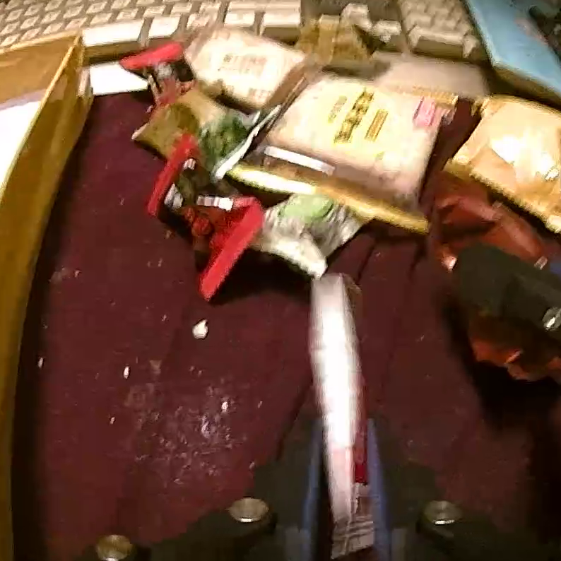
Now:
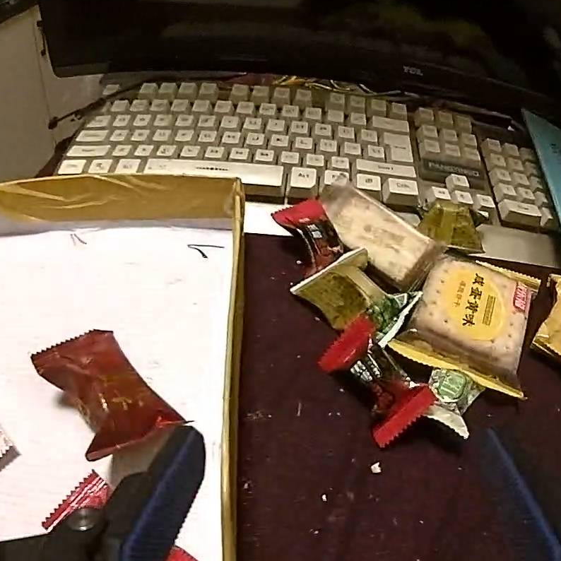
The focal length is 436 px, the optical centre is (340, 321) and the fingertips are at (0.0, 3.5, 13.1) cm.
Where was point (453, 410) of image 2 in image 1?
[300, 237]
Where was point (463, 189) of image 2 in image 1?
[360, 18]
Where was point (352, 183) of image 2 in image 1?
[221, 22]
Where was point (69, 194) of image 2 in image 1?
out of view
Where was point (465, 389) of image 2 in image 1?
[333, 216]
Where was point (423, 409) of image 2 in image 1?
[252, 237]
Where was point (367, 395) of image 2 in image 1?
[187, 230]
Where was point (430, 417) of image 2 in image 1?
[269, 251]
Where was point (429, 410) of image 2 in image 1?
[265, 239]
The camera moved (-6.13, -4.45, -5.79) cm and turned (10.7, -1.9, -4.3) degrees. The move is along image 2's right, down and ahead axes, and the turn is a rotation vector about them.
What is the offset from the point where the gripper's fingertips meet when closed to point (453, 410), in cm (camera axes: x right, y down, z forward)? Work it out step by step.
Match in image 1: (300, 237)
Lens distortion: small
Without the rotation = (300, 237) rotated by (-10.7, 1.9, 4.3) degrees = (318, 317)
Parallax in x = 318 - 453 = -135 px
Pixels from centre = 318 - 340 = -22 px
Depth = (focal length * move right - pixels from centre * move ahead) / parallax = (436 * (-6.13) - (-22) * (-5.79)) / (-135) = (-2672.68 - 127.38) / (-135) = -2800.06 / (-135) = 20.7 cm
Right of the camera ~ 5.6 cm
Down from the camera ~ 4.4 cm
Offset = (right, down, depth) - fingertips = (5.6, 4.4, 20.7) - (0.0, 3.5, 13.1) = (5.6, 0.9, 7.6) cm
If I closed now, would that point be between the fingertips? no
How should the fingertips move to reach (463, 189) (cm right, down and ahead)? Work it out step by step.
Match in image 1: (360, 18)
Lens distortion: significant, but it mostly cancels in the depth
Without the rotation = (360, 18) rotated by (-10.7, 1.9, 4.3) degrees = (389, 128)
Parallax in x = 389 - 463 = -74 px
Pixels from centre = 389 - 340 = 49 px
Depth = (focal length * move right - pixels from centre * move ahead) / parallax = (436 * (-6.13) - 49 * (-5.79)) / (-74) = (-2672.68 - (-283.71)) / (-74) = -2388.97 / (-74) = 32.3 cm
Right of the camera ~ 9.6 cm
Down from the camera ~ -10.4 cm
Offset = (right, down, depth) - fingertips = (9.6, -10.4, 32.3) - (0.0, 3.5, 13.1) = (9.6, -13.9, 19.2) cm
If I closed now, would that point be between the fingertips? no
